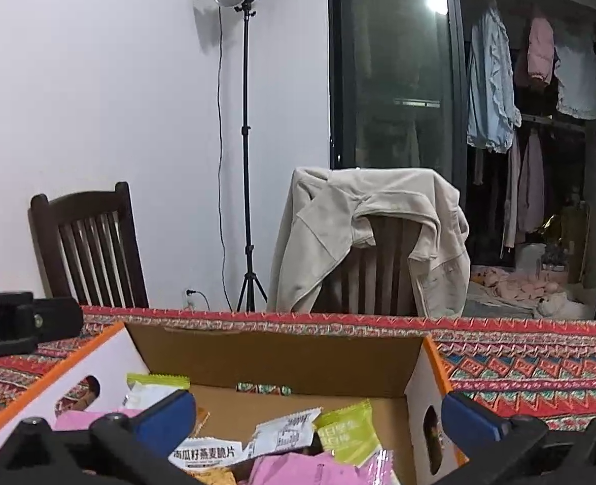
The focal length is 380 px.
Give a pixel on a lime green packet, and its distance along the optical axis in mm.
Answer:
(350, 433), 264 mm

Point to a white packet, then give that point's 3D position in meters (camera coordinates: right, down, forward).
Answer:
(281, 435), at (-0.013, 0.139, 0.248)

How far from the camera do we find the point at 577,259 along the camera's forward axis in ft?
9.832

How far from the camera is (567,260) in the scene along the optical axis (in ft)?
10.066

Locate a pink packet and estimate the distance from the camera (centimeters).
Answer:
(314, 476), 18.4 centimeters

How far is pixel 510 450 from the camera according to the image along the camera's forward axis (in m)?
0.062

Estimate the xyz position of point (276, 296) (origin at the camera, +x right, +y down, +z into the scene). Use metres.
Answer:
(-0.064, 0.160, 1.119)

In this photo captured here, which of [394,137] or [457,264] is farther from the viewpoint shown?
[394,137]

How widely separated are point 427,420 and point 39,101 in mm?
1030

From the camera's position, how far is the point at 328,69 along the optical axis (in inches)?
69.03

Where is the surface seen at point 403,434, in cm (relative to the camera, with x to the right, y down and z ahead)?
(9.3, 16.6, 29.1)

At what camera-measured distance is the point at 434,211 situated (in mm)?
1010

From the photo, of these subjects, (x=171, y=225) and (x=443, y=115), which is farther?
(x=443, y=115)

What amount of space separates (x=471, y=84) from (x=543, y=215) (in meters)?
1.521

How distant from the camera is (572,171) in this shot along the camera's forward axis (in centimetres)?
292.8

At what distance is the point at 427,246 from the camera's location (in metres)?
1.020

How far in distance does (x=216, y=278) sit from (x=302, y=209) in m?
0.857

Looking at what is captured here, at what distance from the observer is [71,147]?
87.9 cm

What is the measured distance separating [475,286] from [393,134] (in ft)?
5.696

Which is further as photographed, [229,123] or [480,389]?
[229,123]
